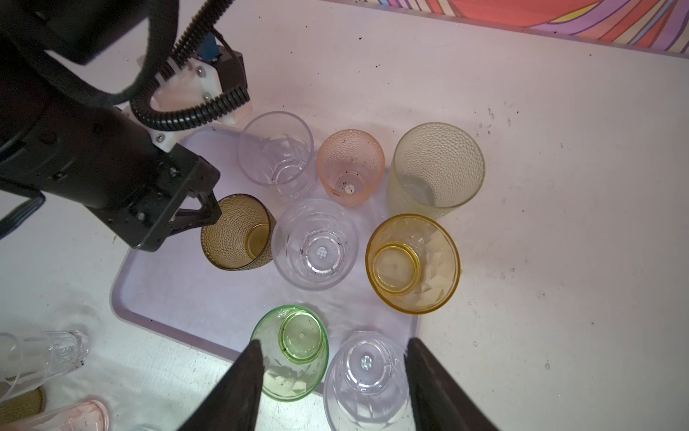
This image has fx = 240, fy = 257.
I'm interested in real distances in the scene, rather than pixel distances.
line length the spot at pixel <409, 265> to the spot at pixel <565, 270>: 7.4 inches
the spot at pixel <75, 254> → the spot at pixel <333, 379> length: 15.2 inches
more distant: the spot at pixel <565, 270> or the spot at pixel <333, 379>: The spot at pixel <565, 270>
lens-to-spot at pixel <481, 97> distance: 14.2 inches
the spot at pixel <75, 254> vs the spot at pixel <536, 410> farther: The spot at pixel <75, 254>
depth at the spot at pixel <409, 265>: 11.8 inches
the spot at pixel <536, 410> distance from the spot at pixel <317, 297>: 10.3 inches
